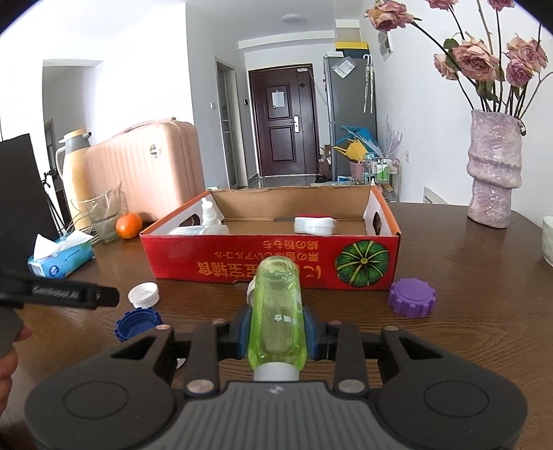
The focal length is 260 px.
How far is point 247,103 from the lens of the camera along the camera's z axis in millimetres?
4077

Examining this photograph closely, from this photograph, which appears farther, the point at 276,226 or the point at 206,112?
the point at 206,112

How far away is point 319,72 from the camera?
12.171ft

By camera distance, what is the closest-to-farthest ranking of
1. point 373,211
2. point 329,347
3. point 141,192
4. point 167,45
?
point 329,347 → point 373,211 → point 141,192 → point 167,45

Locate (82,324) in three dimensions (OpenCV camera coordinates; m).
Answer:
(-0.259, 0.097, 0.258)

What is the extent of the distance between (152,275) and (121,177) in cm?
32.3

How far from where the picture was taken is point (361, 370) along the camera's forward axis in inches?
2.51

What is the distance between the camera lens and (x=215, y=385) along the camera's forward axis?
5.7 centimetres

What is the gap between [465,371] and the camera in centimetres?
5.2

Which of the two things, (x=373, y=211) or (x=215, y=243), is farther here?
(x=373, y=211)

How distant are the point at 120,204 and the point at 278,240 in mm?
477

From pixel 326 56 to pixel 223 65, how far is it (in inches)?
64.96

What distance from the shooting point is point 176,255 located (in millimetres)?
316

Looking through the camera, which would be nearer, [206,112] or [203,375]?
[203,375]

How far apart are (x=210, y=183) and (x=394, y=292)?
305.6cm

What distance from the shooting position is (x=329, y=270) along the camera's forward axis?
0.279 meters

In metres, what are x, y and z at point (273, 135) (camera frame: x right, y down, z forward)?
(-0.069, -2.123, 4.455)

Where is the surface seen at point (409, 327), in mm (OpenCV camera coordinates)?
(130, 76, 222)

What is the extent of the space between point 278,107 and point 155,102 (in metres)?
2.466

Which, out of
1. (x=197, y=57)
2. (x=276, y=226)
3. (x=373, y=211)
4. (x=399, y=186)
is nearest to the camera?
(x=373, y=211)

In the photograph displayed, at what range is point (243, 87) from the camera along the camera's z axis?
12.690 ft

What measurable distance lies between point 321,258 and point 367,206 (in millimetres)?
226

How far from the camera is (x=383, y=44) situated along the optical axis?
154.9 cm
